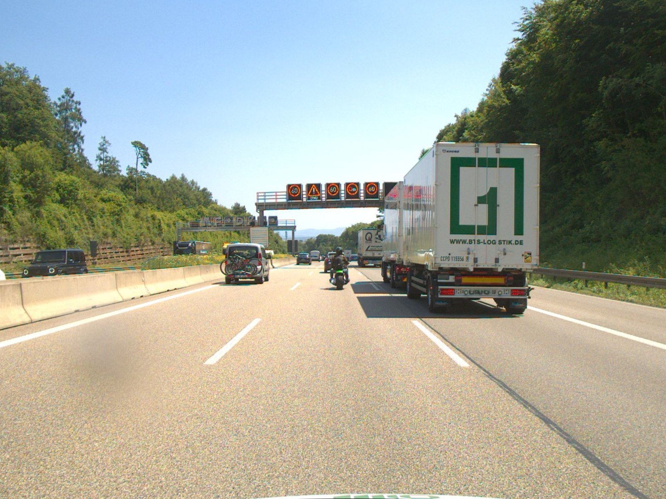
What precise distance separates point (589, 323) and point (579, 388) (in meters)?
7.27

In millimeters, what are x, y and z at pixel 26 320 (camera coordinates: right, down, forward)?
(-6162, 1361, 13704)

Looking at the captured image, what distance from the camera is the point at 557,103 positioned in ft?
184

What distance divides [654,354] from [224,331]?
7.21 metres

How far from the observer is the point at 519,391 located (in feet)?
23.2

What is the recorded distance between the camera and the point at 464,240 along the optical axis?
15.5m

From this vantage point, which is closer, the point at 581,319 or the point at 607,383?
the point at 607,383

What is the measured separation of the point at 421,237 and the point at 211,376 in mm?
11553

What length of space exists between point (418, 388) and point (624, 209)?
36952 millimetres

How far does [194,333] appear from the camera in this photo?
1220cm

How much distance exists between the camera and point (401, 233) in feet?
79.9

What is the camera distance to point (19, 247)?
2520 inches

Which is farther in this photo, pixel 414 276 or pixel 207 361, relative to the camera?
pixel 414 276

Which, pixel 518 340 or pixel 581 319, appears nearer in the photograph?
pixel 518 340

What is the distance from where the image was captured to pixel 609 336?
12.0 metres

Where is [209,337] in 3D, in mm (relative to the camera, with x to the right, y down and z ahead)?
(-2140, 1445, 11691)

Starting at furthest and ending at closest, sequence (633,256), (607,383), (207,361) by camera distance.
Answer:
(633,256), (207,361), (607,383)

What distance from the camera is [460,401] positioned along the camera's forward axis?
6.80 m

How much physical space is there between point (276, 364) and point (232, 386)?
140 centimetres

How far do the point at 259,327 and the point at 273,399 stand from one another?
6253 mm

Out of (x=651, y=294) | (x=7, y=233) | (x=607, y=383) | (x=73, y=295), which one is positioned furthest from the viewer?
(x=7, y=233)

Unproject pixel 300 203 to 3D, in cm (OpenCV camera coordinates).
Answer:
(-326, -433, 6703)

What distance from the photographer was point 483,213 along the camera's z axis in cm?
1555
